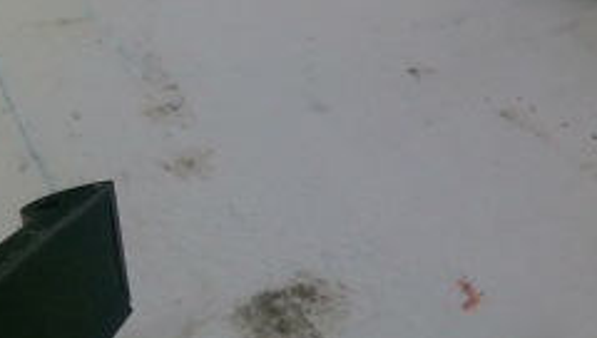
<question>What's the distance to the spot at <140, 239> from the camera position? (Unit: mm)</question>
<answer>169 mm</answer>
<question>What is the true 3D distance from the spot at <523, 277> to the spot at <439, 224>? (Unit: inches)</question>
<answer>1.3 in</answer>
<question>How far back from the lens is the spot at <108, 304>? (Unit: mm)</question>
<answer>87 mm</answer>
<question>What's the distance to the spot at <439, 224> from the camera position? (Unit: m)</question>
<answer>0.181 m</answer>
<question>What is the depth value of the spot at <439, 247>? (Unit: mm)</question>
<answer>174 mm</answer>
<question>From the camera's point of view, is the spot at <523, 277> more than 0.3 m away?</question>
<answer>no</answer>
